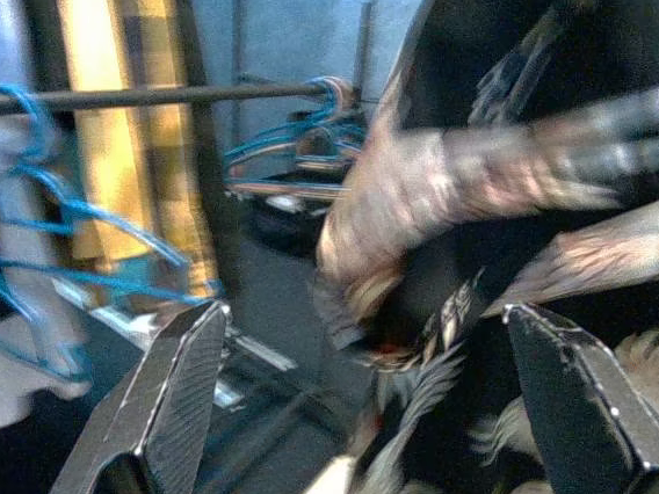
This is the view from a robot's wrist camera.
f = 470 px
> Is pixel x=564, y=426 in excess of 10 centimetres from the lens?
no
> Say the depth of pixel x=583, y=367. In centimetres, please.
Roughly 8.0 centimetres from the viewpoint.
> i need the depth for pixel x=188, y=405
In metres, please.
Looks like 0.084 metres.
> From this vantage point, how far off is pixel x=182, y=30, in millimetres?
Roughly 570 millimetres from the viewpoint.
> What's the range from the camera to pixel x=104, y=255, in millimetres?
The camera is 546 millimetres from pixel x=104, y=255.
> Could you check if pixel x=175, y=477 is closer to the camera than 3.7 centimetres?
no
